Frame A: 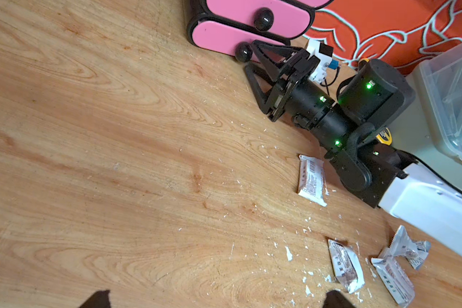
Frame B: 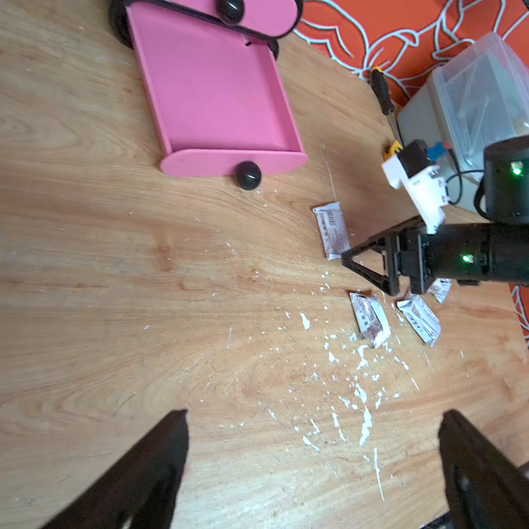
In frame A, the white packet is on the right.
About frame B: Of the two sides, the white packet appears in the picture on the right.
